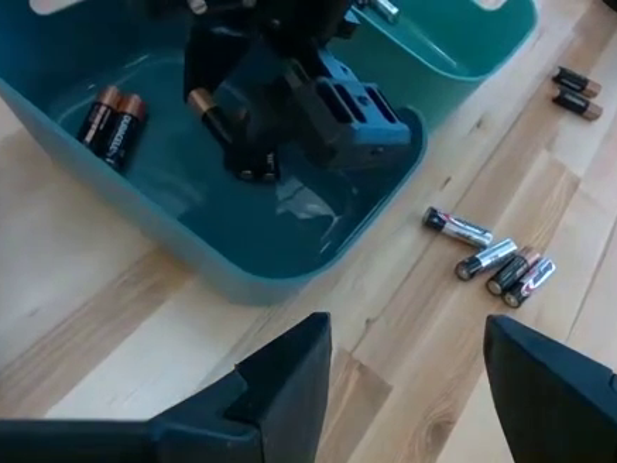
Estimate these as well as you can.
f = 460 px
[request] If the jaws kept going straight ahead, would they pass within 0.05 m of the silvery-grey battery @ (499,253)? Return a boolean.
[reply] False
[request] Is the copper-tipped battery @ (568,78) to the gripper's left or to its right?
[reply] right
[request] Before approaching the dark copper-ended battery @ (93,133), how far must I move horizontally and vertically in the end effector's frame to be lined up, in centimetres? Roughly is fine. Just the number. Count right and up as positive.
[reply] -17, 4
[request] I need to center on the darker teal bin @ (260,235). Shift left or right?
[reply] left
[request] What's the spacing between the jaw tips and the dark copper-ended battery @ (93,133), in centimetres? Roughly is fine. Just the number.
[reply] 24
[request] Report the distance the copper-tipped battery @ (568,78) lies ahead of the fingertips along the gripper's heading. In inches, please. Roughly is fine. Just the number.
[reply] 15
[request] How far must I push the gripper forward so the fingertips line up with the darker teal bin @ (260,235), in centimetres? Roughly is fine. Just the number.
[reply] 17
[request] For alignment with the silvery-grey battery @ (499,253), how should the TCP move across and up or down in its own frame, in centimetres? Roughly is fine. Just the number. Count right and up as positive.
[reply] 8, -5
